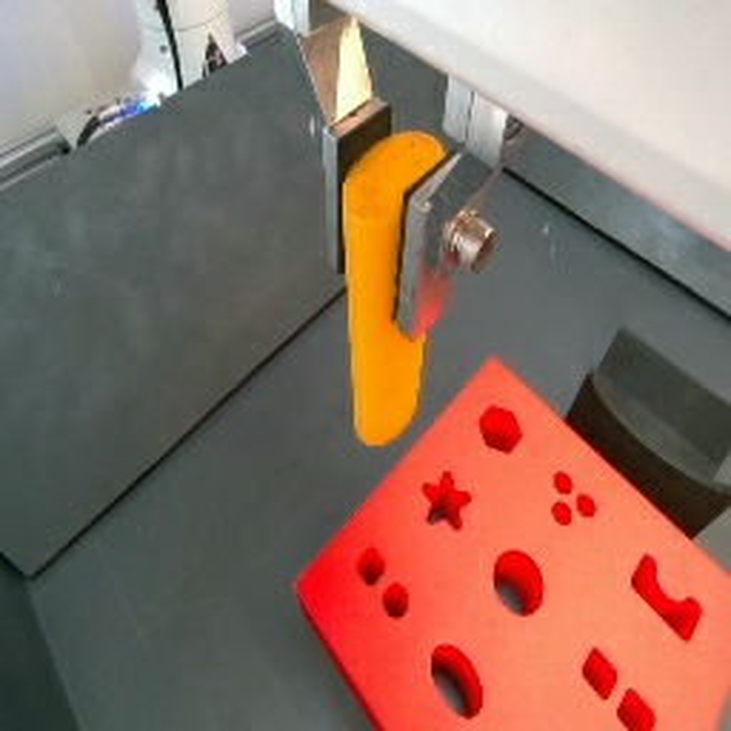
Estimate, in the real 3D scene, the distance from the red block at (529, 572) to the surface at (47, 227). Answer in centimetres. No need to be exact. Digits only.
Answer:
43
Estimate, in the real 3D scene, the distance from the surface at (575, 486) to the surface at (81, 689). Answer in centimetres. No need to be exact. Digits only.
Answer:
39
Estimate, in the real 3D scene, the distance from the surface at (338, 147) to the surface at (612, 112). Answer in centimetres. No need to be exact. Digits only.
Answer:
8
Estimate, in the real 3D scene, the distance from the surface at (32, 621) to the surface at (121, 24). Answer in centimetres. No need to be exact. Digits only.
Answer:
81
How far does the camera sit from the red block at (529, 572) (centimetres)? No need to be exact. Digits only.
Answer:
33
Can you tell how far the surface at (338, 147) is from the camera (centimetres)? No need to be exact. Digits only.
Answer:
13
